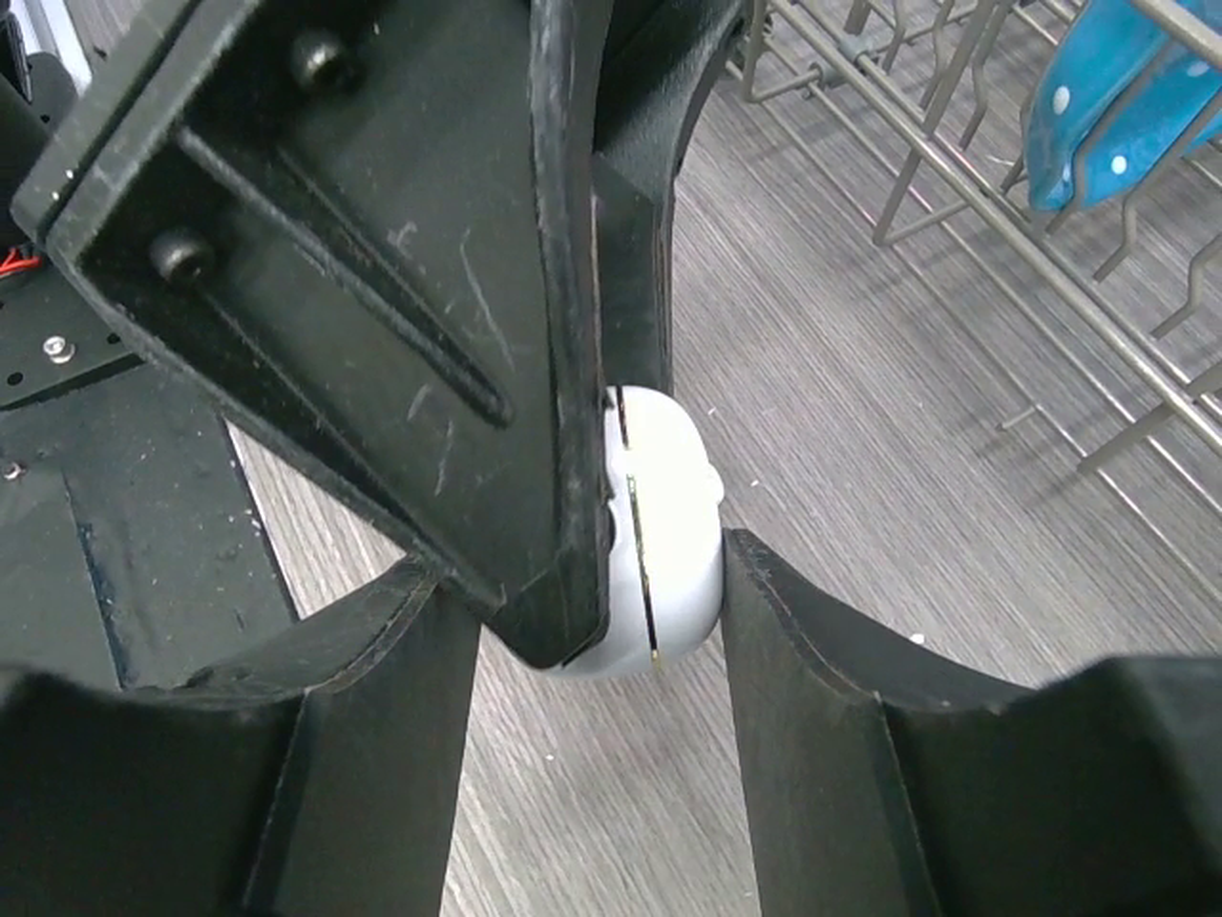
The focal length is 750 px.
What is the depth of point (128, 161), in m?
0.080
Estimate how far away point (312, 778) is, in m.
0.062
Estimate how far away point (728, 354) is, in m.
0.309
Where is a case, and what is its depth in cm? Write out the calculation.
Pixel: (671, 545)
Edge pixels: (625, 673), (684, 410)
Size in pixels = sqrt((684 - 625)**2 + (673 - 410)**2) = 270 px
Real size ~ 4.9 cm
Depth = focal length * real size / size in pixels = 750 * 4.9 / 270 = 13.6 cm
